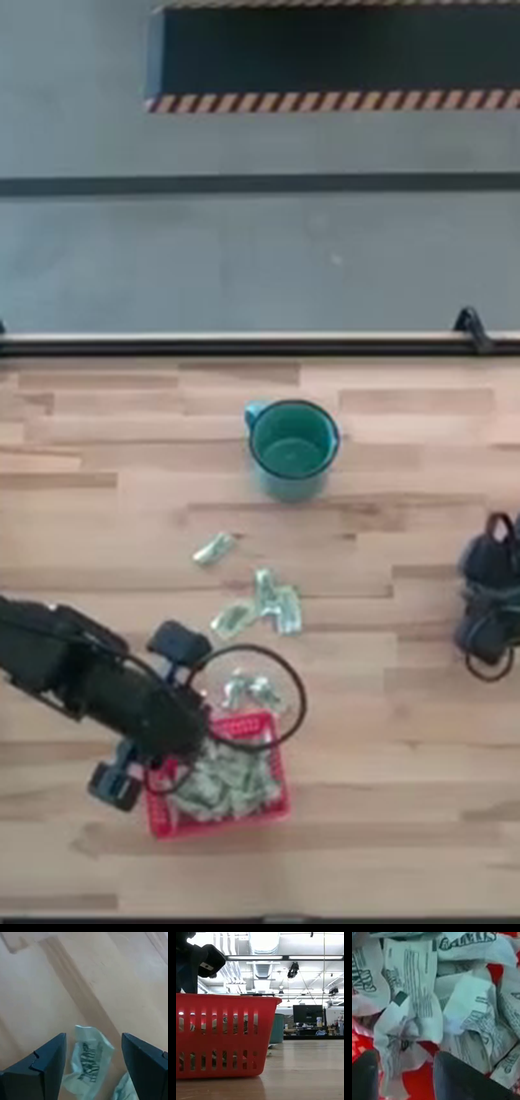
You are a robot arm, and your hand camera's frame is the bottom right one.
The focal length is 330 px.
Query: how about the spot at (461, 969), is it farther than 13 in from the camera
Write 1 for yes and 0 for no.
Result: 0
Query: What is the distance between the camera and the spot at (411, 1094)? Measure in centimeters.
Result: roughly 18.0 cm
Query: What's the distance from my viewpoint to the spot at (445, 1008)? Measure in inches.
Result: roughly 6.3 in
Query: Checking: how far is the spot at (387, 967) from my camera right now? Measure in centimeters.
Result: roughly 16.7 cm
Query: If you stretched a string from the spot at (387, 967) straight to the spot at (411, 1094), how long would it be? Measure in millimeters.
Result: roughly 70 mm
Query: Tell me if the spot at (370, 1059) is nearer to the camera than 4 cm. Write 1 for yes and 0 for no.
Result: 0
